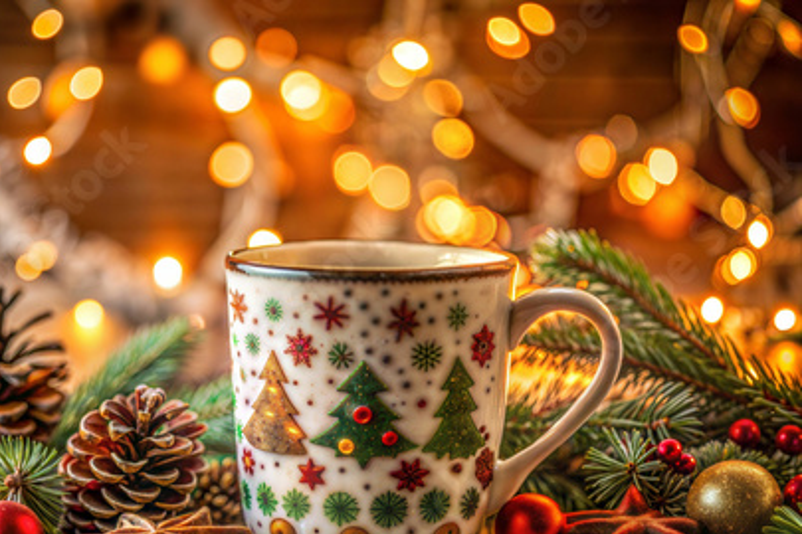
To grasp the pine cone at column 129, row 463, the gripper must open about 0.041 m.
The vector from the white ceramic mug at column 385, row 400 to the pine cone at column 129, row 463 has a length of 0.086 m.
